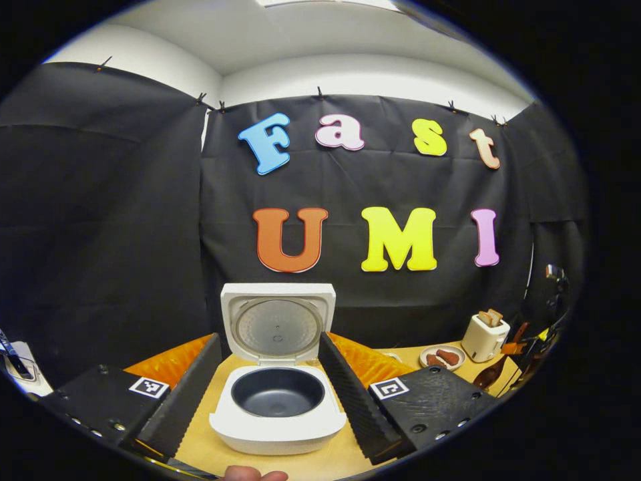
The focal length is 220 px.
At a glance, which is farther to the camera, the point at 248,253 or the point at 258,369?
the point at 248,253

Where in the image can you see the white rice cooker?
[279, 417]

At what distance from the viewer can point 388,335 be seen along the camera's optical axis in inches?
31.83

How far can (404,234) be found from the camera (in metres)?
0.845

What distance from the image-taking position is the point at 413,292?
32.14 inches

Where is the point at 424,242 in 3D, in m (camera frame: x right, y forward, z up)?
(0.448, 0.835, -0.007)

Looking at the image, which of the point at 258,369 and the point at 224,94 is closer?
the point at 258,369

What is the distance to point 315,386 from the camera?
0.366 metres

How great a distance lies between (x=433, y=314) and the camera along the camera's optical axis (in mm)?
787

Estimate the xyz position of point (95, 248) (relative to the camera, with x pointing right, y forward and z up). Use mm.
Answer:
(-679, 375, -25)

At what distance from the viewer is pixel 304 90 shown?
0.901m

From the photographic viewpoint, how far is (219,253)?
85.1 centimetres

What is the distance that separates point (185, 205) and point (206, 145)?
0.405 metres

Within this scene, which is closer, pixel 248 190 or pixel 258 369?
pixel 258 369

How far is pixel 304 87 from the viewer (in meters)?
0.904

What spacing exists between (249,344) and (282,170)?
789 mm

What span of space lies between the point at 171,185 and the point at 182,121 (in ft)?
1.289

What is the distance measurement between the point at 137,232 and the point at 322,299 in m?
0.674
